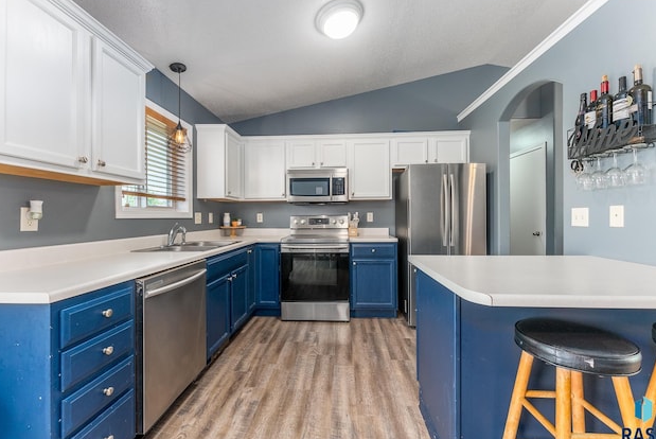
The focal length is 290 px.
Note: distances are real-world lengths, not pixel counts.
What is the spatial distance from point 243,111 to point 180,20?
5.54 feet

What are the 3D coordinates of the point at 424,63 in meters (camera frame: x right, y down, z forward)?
(1.10, -1.78, 3.25)

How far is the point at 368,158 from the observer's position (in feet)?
11.5

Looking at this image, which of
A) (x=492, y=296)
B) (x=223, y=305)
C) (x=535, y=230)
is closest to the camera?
(x=492, y=296)

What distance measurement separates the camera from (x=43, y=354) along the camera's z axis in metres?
1.02

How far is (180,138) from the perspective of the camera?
2371 millimetres

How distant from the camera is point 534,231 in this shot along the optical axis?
3.61 metres

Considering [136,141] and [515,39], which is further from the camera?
[515,39]

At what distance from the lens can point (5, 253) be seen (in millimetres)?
1362

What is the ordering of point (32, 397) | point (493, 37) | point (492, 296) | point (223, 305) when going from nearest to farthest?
point (492, 296) < point (32, 397) < point (223, 305) < point (493, 37)

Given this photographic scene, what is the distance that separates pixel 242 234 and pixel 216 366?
1.87 m

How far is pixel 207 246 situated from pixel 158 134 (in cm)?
110

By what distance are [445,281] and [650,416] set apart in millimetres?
780

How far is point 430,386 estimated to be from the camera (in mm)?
1476

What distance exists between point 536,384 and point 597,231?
1048 millimetres

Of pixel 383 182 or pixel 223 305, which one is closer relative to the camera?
pixel 223 305

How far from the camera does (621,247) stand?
4.92 ft

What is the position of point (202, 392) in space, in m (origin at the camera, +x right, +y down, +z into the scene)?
(-0.82, 1.14, 1.90)

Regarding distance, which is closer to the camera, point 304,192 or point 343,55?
point 343,55

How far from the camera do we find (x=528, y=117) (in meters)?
3.53

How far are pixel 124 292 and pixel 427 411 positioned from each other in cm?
164

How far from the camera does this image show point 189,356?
6.04ft

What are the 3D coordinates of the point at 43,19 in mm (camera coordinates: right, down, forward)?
(-1231, -867, 1246)
